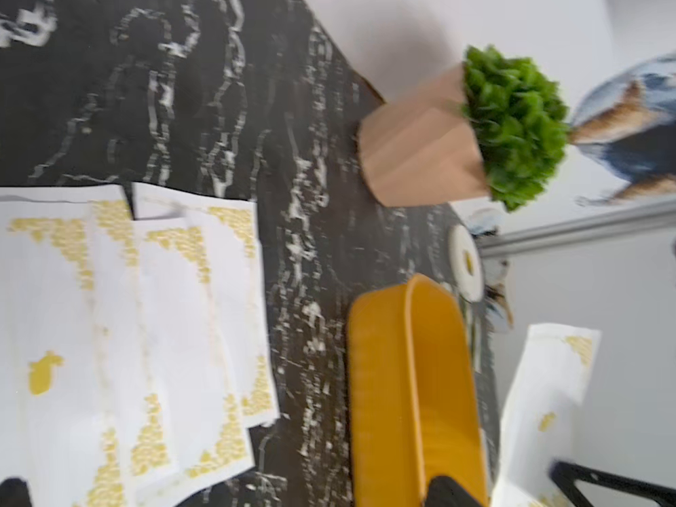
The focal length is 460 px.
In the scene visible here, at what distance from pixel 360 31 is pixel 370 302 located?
0.322 metres

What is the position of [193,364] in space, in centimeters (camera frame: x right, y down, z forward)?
(-8.1, 5.8, 24.4)

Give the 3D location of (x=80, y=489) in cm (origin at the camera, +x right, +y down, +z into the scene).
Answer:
(-11.3, 9.7, 18.2)

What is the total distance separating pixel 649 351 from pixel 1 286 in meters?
0.906

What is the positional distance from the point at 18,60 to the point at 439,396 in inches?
18.28

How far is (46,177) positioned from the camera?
198mm

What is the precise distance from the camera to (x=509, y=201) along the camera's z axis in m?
0.489

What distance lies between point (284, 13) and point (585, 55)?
1.243 ft

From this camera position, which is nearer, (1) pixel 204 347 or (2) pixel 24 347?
(2) pixel 24 347

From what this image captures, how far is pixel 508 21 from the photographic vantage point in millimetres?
569

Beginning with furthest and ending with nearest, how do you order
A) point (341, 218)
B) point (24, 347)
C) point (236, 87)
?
point (341, 218), point (236, 87), point (24, 347)

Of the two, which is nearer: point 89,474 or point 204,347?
point 89,474

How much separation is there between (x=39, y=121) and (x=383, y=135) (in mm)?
371

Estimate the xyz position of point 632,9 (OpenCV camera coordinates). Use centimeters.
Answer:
(30.0, -24.4, 56.6)

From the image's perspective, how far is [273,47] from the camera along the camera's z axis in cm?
41.5

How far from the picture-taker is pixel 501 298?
0.966 metres

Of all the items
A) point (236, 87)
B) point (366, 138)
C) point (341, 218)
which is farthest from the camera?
point (366, 138)

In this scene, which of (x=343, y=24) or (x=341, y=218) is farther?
(x=343, y=24)

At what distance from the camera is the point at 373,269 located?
0.513 m

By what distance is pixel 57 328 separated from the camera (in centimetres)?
18.3

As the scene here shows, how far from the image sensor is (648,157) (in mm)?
784

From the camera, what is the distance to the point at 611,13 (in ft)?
1.865

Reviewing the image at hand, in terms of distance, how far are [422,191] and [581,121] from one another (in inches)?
12.81
